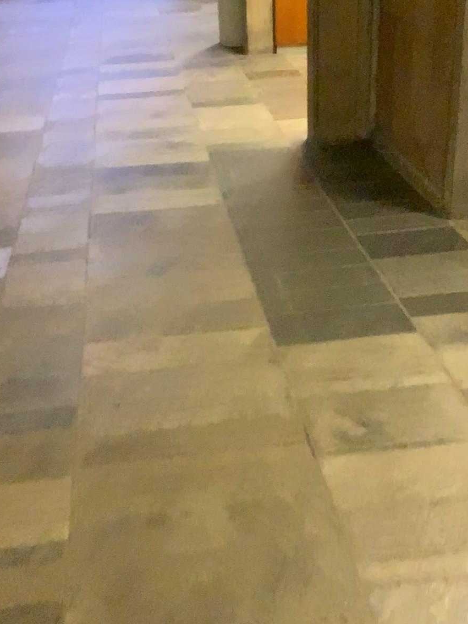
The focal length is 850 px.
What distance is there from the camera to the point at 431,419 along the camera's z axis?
2291mm

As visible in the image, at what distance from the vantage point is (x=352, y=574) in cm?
183

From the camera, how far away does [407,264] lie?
3.12m

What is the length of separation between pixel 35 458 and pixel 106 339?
0.59 meters

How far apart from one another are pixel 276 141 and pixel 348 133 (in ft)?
1.25

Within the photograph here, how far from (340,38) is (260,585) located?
121 inches

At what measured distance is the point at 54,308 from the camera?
290cm

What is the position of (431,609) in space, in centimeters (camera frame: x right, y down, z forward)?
(39, 58, 174)

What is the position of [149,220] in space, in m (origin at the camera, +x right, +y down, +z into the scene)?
(-0.36, -0.39, 3.57)

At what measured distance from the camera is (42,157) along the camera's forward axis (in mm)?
4368

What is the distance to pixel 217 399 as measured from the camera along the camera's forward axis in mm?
2404

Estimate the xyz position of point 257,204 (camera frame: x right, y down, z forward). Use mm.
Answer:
(101, -469, 3690)

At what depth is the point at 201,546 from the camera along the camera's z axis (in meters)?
1.91

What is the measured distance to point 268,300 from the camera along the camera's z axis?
9.53 ft

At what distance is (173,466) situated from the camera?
7.06ft
